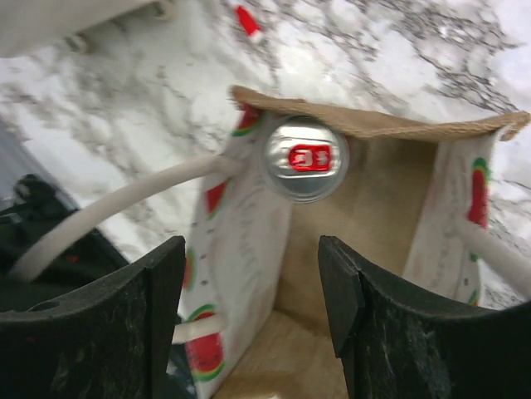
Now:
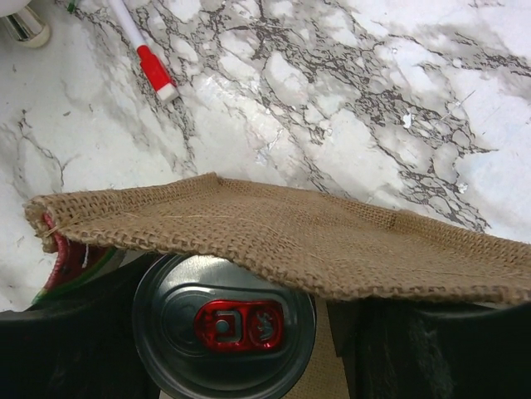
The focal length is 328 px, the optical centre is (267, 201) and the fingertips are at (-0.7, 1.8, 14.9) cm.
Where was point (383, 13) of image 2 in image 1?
out of view
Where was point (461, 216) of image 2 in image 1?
[492, 104]
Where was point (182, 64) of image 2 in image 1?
[266, 14]
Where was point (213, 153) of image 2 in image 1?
[293, 78]
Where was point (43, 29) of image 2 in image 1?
[172, 6]
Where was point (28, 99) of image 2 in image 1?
[163, 57]
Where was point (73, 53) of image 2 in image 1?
[192, 20]
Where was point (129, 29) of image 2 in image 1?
out of view
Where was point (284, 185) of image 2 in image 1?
[346, 96]
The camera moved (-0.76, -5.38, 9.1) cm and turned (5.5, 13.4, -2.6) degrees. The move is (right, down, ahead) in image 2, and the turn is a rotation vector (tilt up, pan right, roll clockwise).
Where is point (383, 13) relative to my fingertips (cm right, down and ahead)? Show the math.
Same point in image 1: out of view, so can't triangulate
Depth ~ 21.0 cm
Right of the camera ~ 7.6 cm
Down from the camera ~ -12.1 cm
From the fingertips = (right, down, depth) - fingertips = (7.6, -12.1, 21.0) - (-0.7, 1.8, 14.9) = (8.3, -13.9, 6.1) cm
Between the fingers? no
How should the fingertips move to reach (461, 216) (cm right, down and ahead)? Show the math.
Same point in image 1: (492, 104)
Lens distortion: small
Without the rotation = (492, 104) rotated by (-5.5, -13.4, 2.6) degrees = (393, 154)
Shift in x = 393 - 461 = -68 px
Pixels from centre = 393 - 267 = 126 px
Depth = (focal length * move right - pixels from centre * move ahead) / shift = (328 * (-0.76) - 126 * 9.1) / (-68) = (-249.28 - 1146.6) / (-68) = -1395.88 / (-68) = 20.5 cm
Right of the camera ~ 12.3 cm
Down from the camera ~ 1.0 cm
From the fingertips = (right, down, depth) - fingertips = (12.3, 1.0, 20.5) - (-0.7, 1.8, 14.9) = (13.0, -0.8, 5.6) cm
Between the fingers? no
